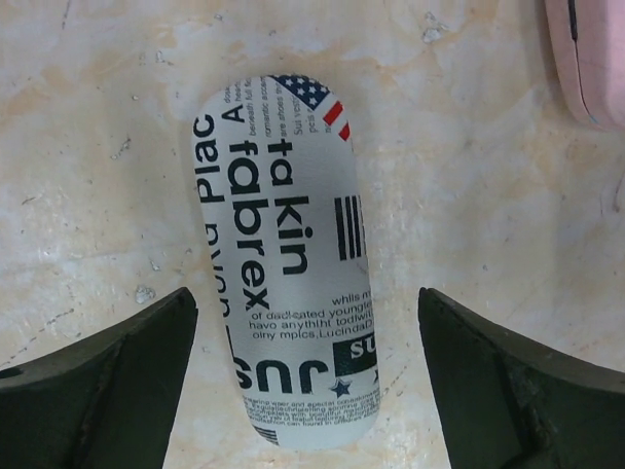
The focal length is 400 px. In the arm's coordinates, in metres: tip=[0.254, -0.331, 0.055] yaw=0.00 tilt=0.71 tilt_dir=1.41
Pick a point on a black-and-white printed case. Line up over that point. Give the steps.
Black-and-white printed case: at (285, 258)
Spot straight below the gripper: (306, 298)
Offset right in the picture ~ -0.008 m
Offset up in the picture ~ 0.015 m
Picture right, in the arm's axes = (cos(yaw), sin(yaw)) = (cos(0.00), sin(0.00)) = (1.000, 0.000)
Picture up, in the arm's axes = (-sin(yaw), cos(yaw)) = (0.000, 1.000)
Move = offset right * picture right + offset up * picture up = -0.008 * (1.000, 0.000) + 0.015 * (0.000, 1.000) = (-0.008, 0.015) m
Goal = tip + move = (0.254, -0.331) + (-0.008, 0.015) = (0.246, -0.316) m
Length of the move = sqrt((-0.008)**2 + 0.015**2) = 0.017 m
Already lined up (within 0.02 m)? 0.017 < 0.02, so yes
